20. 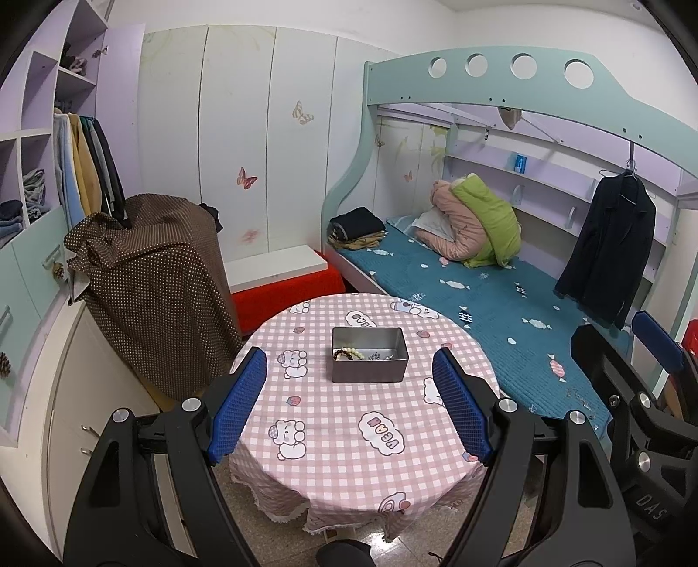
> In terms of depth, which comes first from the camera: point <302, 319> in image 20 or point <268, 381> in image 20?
point <268, 381> in image 20
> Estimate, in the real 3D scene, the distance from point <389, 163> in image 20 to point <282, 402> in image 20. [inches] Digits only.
70.0
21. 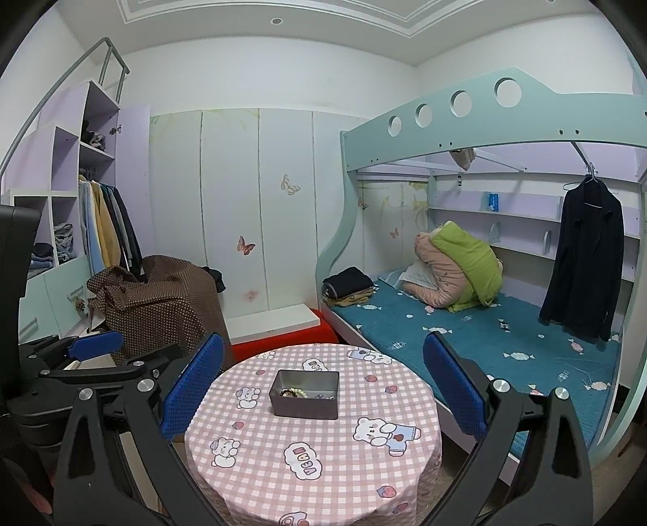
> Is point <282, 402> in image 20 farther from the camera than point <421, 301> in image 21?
Nope
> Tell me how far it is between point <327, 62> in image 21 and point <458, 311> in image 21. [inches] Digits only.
83.6
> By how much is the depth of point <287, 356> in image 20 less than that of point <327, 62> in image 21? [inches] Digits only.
39.5
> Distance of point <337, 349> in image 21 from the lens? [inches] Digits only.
28.6
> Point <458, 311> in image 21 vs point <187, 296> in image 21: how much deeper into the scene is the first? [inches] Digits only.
22.1
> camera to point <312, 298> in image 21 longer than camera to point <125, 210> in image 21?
Yep
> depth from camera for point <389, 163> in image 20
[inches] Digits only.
71.1
